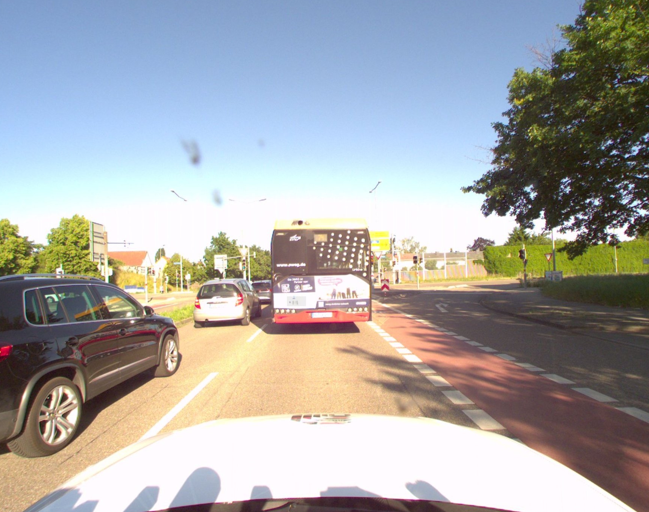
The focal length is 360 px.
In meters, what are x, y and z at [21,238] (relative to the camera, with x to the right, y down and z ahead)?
(-55.55, -3.14, 65.75)

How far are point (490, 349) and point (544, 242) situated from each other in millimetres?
71575

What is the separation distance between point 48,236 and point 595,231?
6539cm

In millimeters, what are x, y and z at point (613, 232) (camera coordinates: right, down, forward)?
(12487, -986, 16165)

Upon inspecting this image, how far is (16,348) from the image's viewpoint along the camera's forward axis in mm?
2929

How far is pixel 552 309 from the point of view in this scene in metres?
13.1

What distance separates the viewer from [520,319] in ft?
40.0

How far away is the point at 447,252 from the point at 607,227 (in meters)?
47.8

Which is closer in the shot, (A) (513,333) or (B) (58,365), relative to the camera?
(B) (58,365)

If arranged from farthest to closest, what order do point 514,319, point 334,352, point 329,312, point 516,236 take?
point 516,236 → point 514,319 → point 329,312 → point 334,352

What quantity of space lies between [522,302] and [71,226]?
61.3m

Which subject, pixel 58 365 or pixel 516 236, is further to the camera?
pixel 516 236

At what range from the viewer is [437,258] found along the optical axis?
2575 inches

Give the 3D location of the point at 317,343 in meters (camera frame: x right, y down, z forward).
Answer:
(-0.17, 1.97, 8.17)

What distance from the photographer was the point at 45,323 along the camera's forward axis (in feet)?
11.1

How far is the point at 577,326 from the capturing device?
9.88 meters

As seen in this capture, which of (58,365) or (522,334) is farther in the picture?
(522,334)

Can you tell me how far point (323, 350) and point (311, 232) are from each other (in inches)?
118

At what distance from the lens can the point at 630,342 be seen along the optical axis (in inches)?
314

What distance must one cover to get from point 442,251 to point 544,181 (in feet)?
180

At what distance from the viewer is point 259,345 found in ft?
27.2

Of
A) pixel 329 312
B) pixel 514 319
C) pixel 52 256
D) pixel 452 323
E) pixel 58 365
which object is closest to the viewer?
pixel 58 365

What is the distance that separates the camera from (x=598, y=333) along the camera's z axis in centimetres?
909
